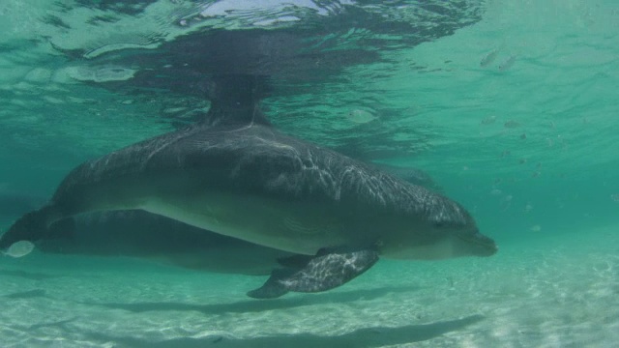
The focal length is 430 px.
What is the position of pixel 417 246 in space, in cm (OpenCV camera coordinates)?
(170, 114, 679)

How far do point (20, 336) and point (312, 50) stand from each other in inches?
350

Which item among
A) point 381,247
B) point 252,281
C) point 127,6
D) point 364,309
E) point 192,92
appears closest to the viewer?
point 381,247

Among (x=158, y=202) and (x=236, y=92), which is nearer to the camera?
(x=158, y=202)

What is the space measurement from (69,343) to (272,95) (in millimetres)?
9388

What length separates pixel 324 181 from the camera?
6.62 metres

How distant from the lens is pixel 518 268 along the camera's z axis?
18.9 meters

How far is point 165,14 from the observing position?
375 inches

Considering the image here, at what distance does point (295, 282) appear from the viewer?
5.47 m

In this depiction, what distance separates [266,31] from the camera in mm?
10344

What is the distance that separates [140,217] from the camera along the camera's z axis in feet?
34.8

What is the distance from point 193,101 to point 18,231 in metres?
7.94

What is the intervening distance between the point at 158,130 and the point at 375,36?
43.0 feet

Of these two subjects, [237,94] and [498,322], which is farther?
[237,94]

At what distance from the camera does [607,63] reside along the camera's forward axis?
16.8 m

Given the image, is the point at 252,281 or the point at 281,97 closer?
the point at 281,97

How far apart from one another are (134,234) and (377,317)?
20.2 feet

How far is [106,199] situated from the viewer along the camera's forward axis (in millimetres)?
7297

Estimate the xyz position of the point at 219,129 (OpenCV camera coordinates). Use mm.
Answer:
(-1680, -835, 7984)

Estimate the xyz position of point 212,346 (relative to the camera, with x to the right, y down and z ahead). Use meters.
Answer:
(-1.67, 2.96, 7.36)

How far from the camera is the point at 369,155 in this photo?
25641 mm

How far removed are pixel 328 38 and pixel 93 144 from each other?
20513mm

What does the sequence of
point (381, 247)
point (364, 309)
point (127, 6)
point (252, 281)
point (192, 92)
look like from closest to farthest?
point (381, 247) → point (127, 6) → point (364, 309) → point (192, 92) → point (252, 281)
